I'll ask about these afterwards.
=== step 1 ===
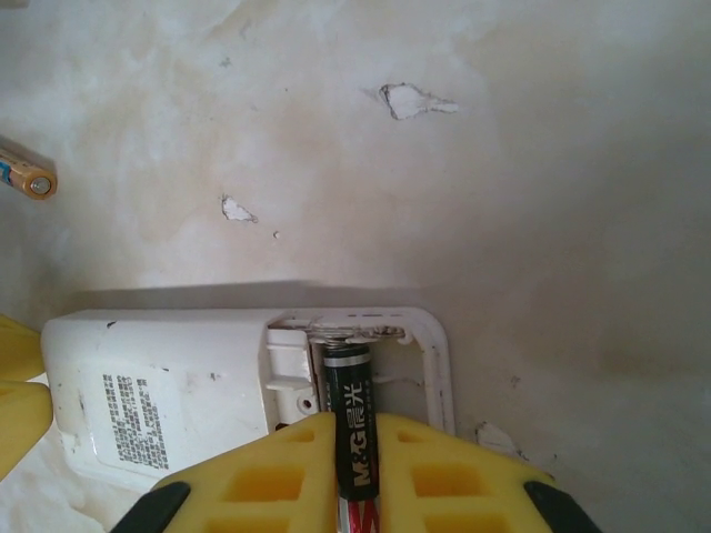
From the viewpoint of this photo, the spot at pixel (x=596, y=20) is 7.3 centimeters away.
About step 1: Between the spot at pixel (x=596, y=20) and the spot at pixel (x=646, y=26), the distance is 0.8 centimeters.
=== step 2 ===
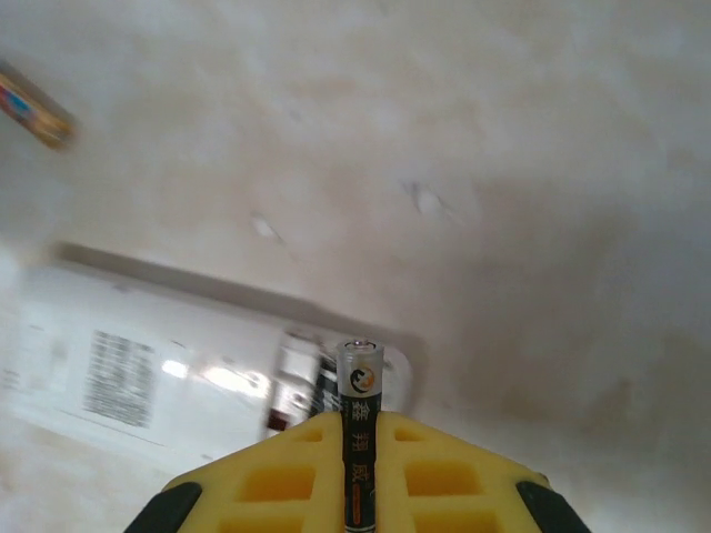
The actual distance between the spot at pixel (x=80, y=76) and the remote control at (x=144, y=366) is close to 10.3 centimeters.
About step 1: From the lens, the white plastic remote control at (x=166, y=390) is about 10.8 centimeters away.
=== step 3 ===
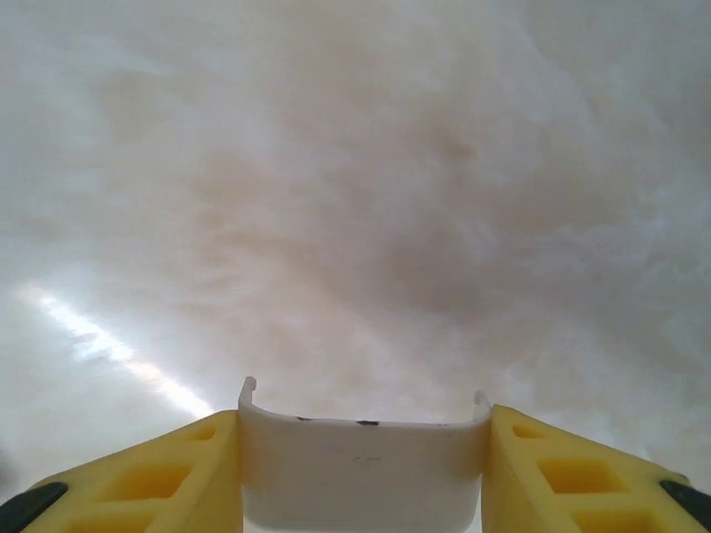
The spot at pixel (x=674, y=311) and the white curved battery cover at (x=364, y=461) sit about 16.0 centimeters from each other.
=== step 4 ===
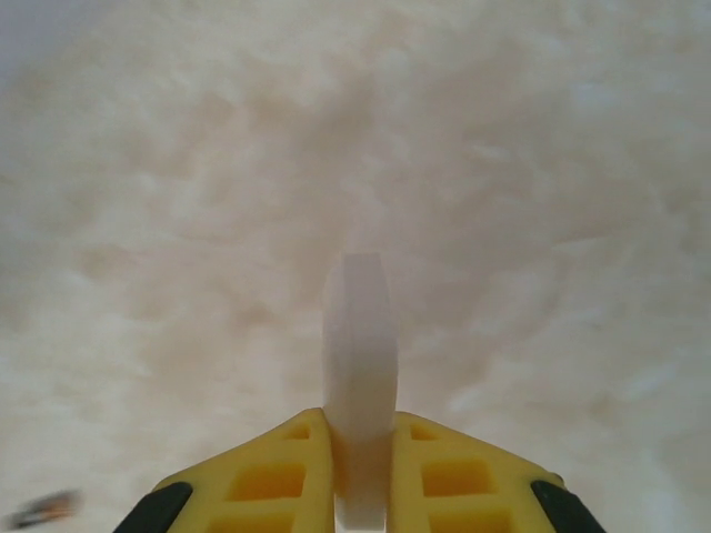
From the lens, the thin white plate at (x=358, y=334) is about 7.9 centimeters away.
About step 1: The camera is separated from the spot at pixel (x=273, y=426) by 9.5 centimeters.
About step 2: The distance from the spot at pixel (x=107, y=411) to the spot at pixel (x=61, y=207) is 7.4 centimeters.
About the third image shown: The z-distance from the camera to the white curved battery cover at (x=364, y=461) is 8.2 centimeters.
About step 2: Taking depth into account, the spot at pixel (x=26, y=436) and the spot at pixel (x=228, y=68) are 14.9 centimeters apart.
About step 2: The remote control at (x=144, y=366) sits 12.7 centimeters from the camera.
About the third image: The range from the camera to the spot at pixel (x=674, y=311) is 17.6 centimeters.
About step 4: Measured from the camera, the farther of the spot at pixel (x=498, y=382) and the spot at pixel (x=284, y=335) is the spot at pixel (x=284, y=335).
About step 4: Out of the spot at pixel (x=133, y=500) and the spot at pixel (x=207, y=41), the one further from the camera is the spot at pixel (x=207, y=41).
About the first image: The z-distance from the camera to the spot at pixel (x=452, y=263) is 9.0 centimeters.
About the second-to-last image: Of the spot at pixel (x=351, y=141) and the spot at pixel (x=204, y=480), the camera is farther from the spot at pixel (x=351, y=141).
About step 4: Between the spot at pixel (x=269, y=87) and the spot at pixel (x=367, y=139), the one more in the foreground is the spot at pixel (x=367, y=139).
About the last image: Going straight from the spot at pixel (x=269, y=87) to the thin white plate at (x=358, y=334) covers 24.8 centimeters.
